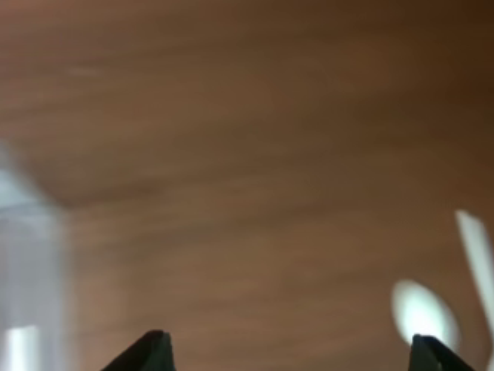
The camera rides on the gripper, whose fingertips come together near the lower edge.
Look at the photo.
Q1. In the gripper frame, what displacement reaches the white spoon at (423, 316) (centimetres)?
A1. 9.6 right, 16.6 down and 20.6 forward

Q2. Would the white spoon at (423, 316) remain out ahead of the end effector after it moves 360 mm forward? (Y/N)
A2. N

